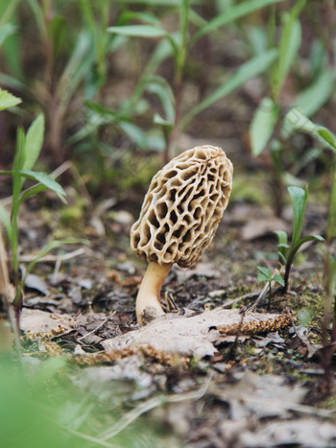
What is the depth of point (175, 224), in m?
1.54
